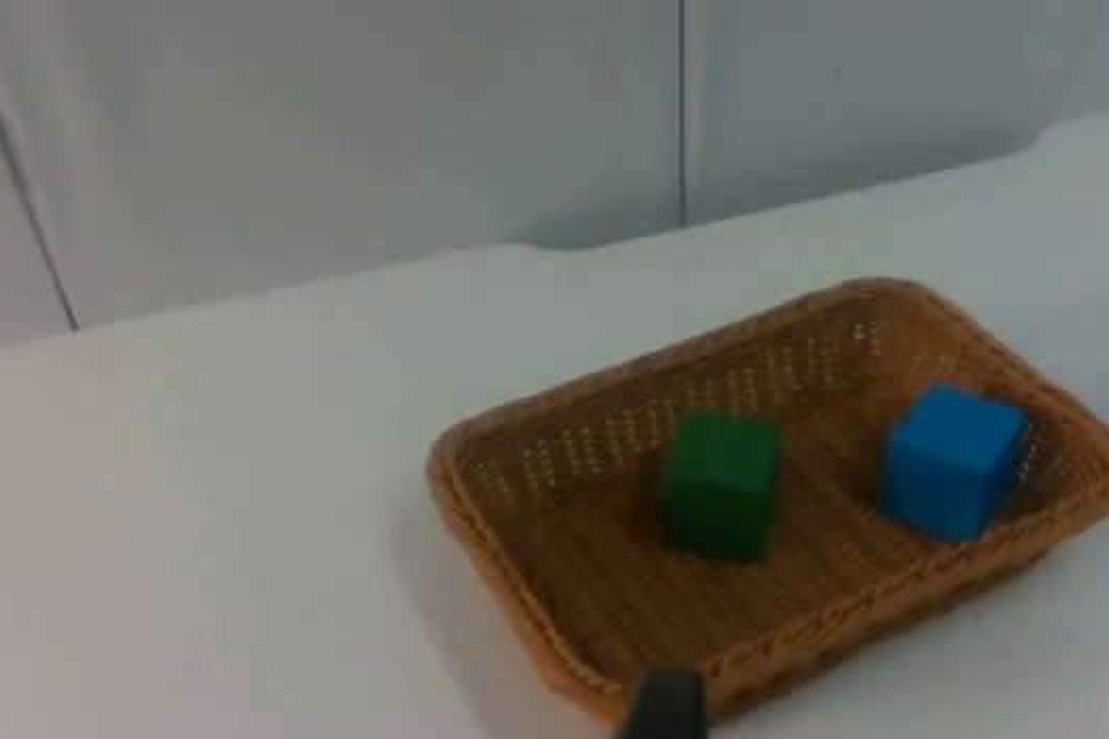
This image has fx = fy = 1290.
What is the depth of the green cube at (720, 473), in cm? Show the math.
Actual size ≈ 6.6 cm
Opposite edges: (710, 555), (728, 416)
Size in the image = √((728 - 710)² + (555 - 416)²) = 140 px
Distance from the camera = focal length × actual size / size in the image = 1290 × 6.6 / 140 = 60.8 cm
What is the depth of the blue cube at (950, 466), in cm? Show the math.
Actual size ≈ 6.8 cm
Opposite edges: (929, 530), (974, 396)
Size in the image = √((974 - 929)² + (530 - 396)²) = 141 px
Distance from the camera = focal length × actual size / size in the image = 1290 × 6.8 / 141 = 62.2 cm
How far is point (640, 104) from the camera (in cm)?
83.1
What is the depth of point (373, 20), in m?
0.735
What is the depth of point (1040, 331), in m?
0.770
